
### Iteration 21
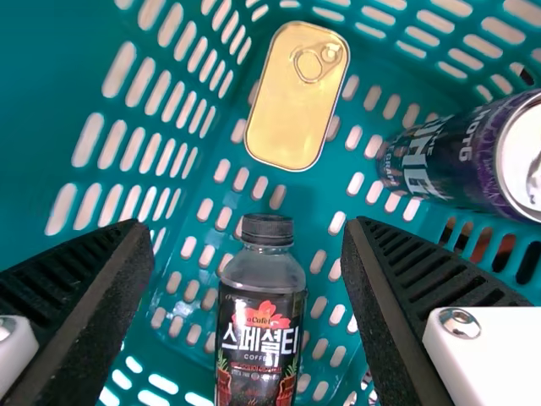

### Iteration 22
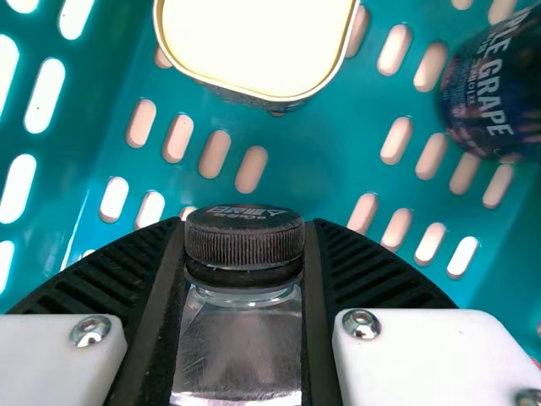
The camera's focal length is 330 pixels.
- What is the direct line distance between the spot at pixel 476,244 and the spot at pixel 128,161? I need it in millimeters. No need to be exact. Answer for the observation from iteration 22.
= 168
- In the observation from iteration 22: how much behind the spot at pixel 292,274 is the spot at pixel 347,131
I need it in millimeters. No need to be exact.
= 45
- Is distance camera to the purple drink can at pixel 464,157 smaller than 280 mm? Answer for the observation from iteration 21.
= Yes
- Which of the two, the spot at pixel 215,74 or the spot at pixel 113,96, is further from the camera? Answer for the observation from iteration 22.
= spot at pixel 113,96
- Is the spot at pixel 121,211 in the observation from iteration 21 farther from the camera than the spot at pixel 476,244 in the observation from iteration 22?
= Yes
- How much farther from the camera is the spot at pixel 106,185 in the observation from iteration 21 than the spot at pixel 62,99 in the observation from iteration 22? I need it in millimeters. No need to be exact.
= 51
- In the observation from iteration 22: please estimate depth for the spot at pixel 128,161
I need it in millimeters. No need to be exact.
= 149
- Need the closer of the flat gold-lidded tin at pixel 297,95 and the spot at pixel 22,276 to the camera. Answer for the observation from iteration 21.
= spot at pixel 22,276
